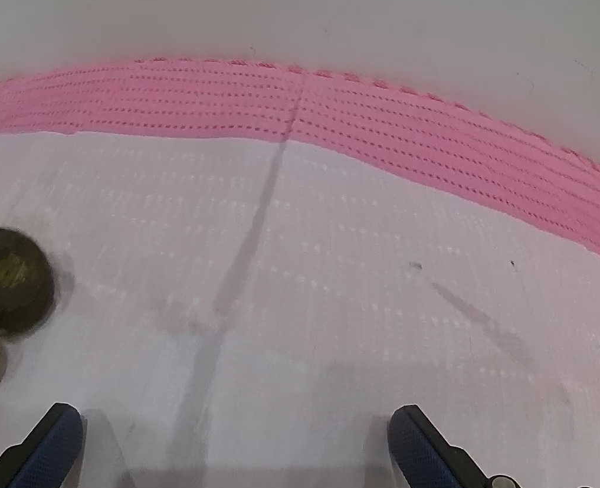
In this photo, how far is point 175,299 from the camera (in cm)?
13.2

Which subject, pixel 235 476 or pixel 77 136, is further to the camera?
pixel 77 136

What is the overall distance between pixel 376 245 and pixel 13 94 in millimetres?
385

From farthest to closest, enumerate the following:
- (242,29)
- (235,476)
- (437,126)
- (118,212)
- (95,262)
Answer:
(242,29), (437,126), (118,212), (95,262), (235,476)

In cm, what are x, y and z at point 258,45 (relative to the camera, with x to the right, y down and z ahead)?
(-3.1, -18.9, 30.7)

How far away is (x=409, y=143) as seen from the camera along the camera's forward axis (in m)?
0.247

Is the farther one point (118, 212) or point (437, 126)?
point (437, 126)

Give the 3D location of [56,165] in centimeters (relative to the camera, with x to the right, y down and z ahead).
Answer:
(-14.6, -5.5, 18.6)

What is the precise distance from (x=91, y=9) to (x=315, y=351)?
382 millimetres

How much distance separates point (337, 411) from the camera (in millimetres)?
112

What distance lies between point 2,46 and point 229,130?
350 mm

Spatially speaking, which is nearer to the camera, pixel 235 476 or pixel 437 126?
pixel 235 476

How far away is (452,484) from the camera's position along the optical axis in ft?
0.215

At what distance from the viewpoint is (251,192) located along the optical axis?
7.14 inches

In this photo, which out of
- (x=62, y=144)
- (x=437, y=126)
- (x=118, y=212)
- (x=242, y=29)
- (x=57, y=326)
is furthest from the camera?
(x=242, y=29)

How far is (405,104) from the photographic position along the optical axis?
28.9cm

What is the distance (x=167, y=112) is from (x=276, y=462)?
0.761 feet

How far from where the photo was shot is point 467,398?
0.403ft

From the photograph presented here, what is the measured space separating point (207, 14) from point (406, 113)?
7.80 inches

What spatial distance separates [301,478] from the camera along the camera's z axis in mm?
95

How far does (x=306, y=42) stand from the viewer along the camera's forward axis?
0.303 m

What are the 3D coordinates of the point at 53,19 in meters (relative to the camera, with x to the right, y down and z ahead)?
(-0.243, -0.261, 0.271)

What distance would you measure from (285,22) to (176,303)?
28.1 cm
